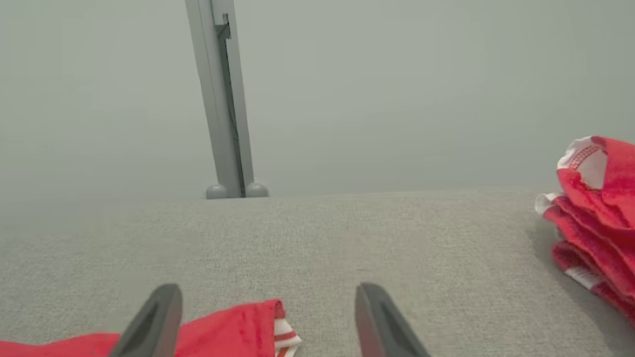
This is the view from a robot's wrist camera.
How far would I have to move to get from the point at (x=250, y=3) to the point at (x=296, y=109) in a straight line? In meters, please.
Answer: 0.162
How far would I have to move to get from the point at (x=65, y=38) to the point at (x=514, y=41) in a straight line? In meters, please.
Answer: 0.660
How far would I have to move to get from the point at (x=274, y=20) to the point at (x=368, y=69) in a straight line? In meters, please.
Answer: 0.153
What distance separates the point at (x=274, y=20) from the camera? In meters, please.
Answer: 0.660
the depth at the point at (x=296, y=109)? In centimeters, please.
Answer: 70.6
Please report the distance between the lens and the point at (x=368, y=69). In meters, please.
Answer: 0.686
